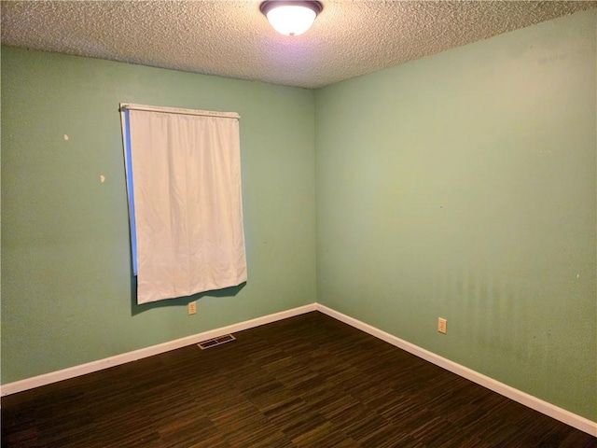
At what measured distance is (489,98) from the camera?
2.43 metres

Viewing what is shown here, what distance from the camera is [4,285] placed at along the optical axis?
2492 mm

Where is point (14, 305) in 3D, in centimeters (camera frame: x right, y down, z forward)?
(-197, 57, 254)

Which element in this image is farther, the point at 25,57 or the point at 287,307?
the point at 287,307

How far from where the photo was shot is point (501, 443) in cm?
204

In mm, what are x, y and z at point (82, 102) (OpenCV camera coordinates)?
(-1589, -896, 2689)

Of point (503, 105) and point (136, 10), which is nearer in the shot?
point (136, 10)

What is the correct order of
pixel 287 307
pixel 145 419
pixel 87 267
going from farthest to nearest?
pixel 287 307
pixel 87 267
pixel 145 419

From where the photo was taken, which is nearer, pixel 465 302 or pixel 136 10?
pixel 136 10

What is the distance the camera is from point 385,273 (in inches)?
130

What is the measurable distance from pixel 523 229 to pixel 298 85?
2.42 m

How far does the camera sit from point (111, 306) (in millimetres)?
2908

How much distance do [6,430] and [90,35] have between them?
244cm

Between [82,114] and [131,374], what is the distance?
199 cm

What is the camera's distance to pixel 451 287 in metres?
2.79

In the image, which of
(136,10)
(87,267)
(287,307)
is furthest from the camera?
(287,307)

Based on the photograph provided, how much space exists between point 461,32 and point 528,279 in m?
1.61

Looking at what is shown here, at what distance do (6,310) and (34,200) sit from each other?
0.78 meters

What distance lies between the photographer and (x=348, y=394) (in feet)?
8.29

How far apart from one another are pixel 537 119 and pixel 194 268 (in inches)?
109

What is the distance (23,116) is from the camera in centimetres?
249

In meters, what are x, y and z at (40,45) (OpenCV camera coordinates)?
(-1.70, -1.18, 2.42)

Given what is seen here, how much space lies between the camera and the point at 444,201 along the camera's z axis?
109 inches
